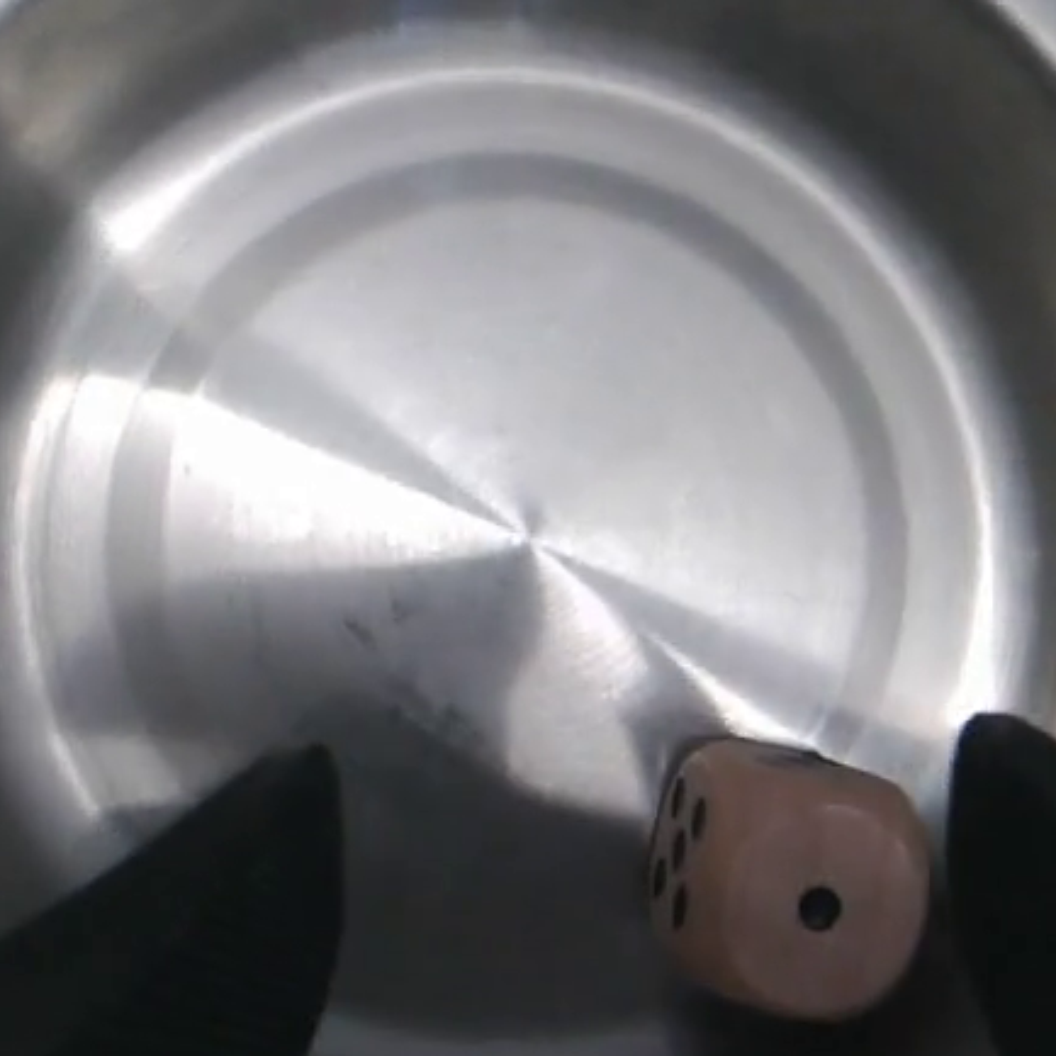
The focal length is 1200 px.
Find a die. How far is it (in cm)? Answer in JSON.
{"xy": [789, 857], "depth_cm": 14.4}
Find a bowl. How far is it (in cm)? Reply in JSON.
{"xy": [504, 400], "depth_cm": 17.9}
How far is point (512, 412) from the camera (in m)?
0.179
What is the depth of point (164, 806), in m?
0.168
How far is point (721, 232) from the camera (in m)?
0.185
